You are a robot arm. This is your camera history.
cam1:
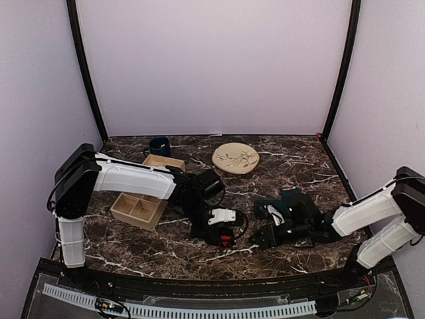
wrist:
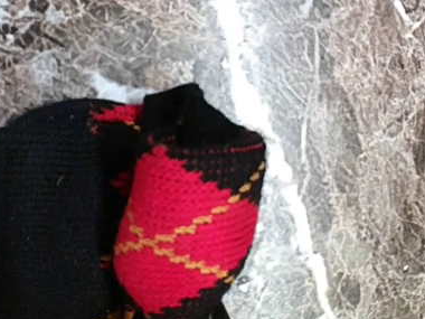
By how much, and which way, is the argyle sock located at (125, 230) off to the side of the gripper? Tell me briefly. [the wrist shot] Should be 1.2 cm to the left.
